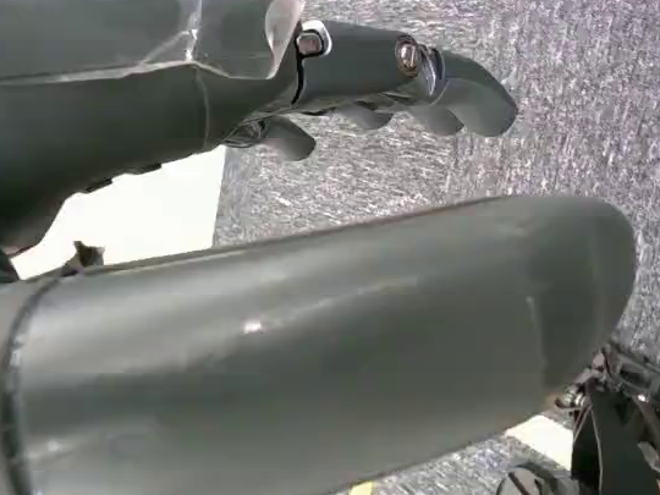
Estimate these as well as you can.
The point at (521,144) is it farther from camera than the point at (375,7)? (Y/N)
N

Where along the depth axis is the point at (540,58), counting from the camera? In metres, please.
about 0.578 meters

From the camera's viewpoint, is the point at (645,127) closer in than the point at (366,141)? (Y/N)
Y

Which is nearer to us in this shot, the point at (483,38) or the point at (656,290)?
the point at (656,290)

